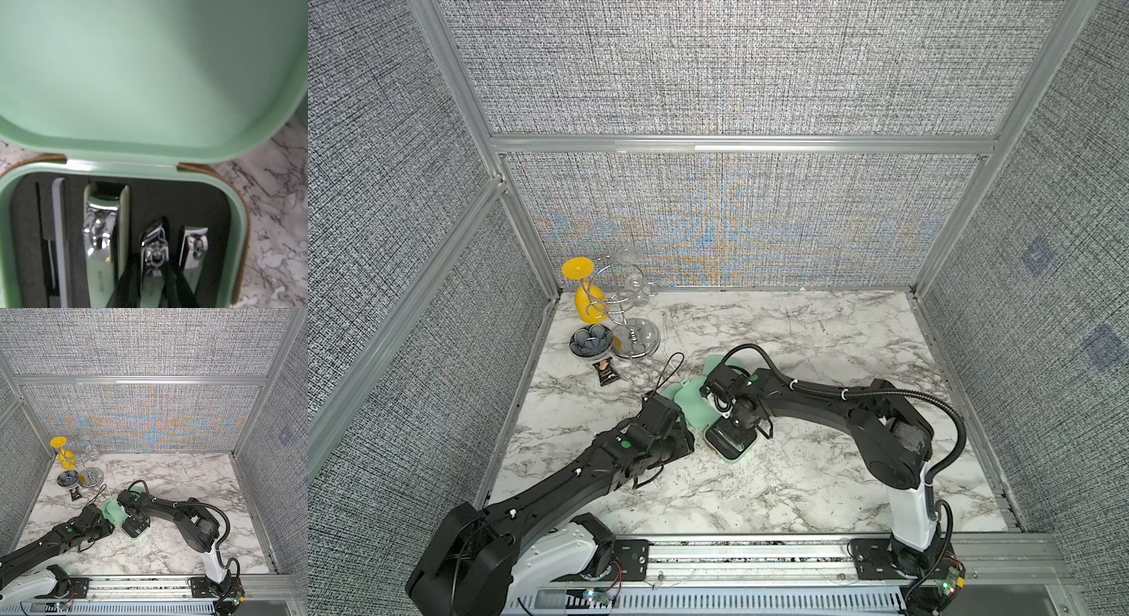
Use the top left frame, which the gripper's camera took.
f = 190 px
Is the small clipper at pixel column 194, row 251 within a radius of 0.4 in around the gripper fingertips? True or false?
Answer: False.
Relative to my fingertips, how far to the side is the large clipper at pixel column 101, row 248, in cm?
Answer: 2.3 cm to the left.
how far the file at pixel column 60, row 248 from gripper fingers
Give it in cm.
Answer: 4.6 cm.
